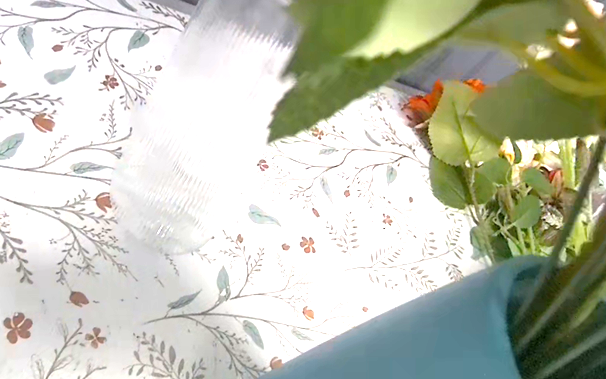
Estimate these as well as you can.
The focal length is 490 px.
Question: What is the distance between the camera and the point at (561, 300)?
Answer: about 0.139 meters

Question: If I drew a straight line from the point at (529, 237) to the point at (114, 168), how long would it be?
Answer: about 0.432 meters

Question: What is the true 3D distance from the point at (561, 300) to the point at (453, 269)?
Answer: about 0.384 meters

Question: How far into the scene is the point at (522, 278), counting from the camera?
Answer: about 0.160 meters

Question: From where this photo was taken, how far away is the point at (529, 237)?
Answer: about 0.560 meters

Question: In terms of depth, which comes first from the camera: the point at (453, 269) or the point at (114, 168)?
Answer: the point at (114, 168)

